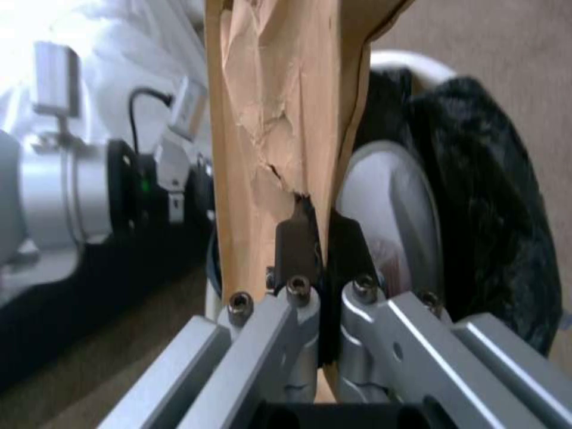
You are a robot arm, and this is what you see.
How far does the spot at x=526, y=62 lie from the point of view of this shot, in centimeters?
around 84.5 cm

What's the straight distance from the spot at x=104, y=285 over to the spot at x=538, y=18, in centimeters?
around 133.7 cm

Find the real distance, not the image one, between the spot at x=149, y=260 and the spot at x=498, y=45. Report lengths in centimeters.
around 110.8 cm

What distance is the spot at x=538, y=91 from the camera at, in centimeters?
around 79.2 cm

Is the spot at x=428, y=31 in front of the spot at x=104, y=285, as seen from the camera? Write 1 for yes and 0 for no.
0

